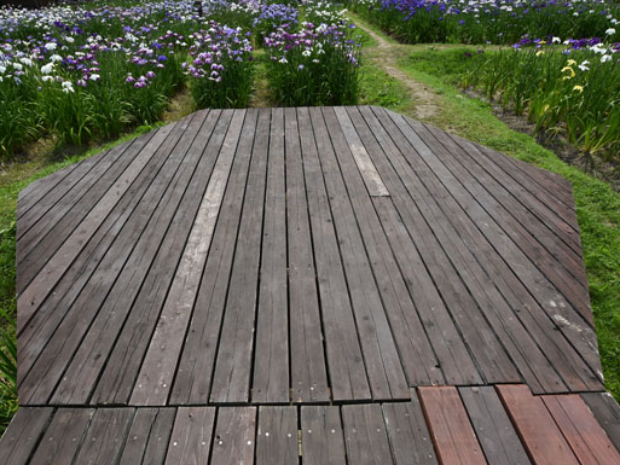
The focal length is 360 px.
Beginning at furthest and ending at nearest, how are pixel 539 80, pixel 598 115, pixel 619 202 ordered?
pixel 539 80 > pixel 598 115 > pixel 619 202

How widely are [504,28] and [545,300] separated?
9.19 metres

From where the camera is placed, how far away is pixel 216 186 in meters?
3.15

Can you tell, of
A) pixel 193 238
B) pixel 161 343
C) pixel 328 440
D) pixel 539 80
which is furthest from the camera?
pixel 539 80

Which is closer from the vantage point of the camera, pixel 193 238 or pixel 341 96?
pixel 193 238

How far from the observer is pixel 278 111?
4883 millimetres

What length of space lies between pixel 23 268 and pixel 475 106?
5.85m

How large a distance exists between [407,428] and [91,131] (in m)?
5.07

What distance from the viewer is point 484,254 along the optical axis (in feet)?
8.17

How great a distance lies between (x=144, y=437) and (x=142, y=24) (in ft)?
29.7

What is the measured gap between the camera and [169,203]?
2919mm

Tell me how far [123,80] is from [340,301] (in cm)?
489

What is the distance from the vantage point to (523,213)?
2960 mm

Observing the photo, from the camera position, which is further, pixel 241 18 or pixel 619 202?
pixel 241 18

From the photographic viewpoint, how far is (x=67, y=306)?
1988 millimetres

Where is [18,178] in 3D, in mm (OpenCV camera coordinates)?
(-3386, -632, 3921)

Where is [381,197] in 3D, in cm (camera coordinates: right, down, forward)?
(59, -30, 305)

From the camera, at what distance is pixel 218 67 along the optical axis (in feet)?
16.8

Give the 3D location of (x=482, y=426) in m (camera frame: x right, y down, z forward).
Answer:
(0.71, 0.81, 1.55)

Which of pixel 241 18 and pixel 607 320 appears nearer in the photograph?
pixel 607 320

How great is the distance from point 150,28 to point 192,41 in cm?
89

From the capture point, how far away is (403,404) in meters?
1.62

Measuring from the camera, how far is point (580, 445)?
1522 millimetres
